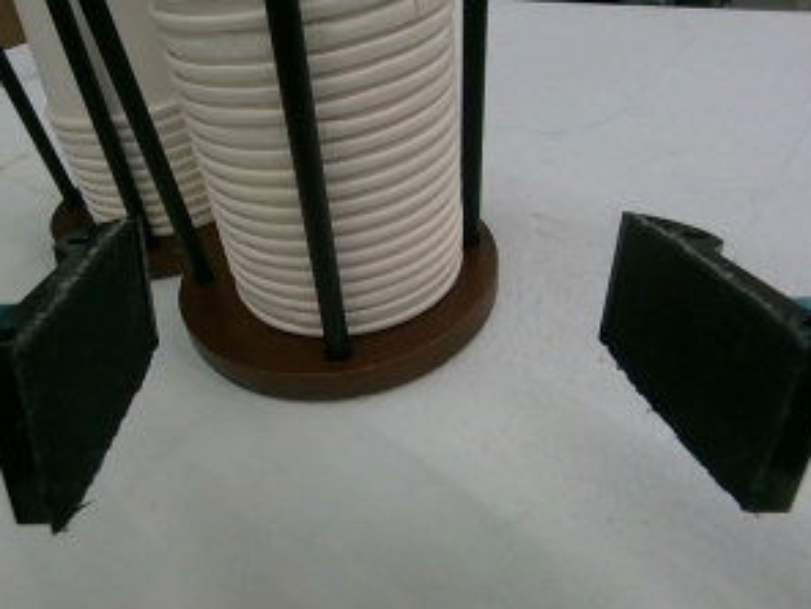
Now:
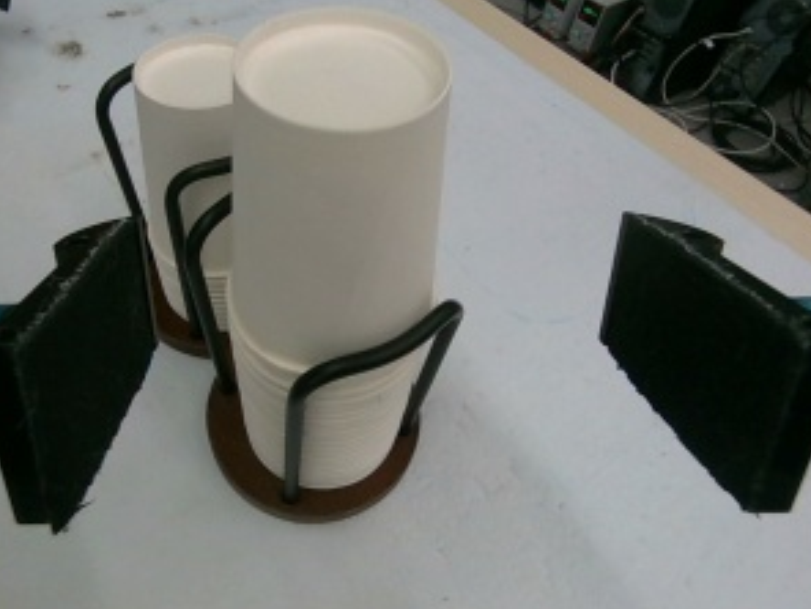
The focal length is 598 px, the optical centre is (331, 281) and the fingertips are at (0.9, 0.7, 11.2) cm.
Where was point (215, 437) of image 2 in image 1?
[198, 331]
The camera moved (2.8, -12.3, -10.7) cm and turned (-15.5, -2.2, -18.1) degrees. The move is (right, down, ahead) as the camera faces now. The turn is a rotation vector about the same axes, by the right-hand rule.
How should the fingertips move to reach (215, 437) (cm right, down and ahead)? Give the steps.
In image 1: (198, 331)
Lens distortion: small
Corrected for the turn = (198, 331) rotated by (15.5, 2.2, 18.1) degrees = (236, 129)
Disparity in y = 129 - 437 = -308 px
Pixels from centre = 129 - 281 = -152 px
Depth = (focal length × move down - pixels from centre × move ahead) / disparity = (598 × (-12.3) - (-152) × (-10.7)) / (-308) = (-7355.4 - 1626.4) / (-308) = -8981.8 / (-308) = 29.2 cm
Right of the camera = (x - centre x) × depth / focal length = (215 - 331) × 29.2 / 598 = -5.7 cm
Down from the camera = (y - centre y) × depth / focal length = (437 - 281) × 29.2 / 598 = 7.6 cm
Offset = (right, down, depth) - fingertips = (-5.7, 7.6, 29.2) - (0.9, 0.7, 11.2) = (-6.6, 6.9, 18.0) cm
If I closed now, would that point be between the fingertips? no
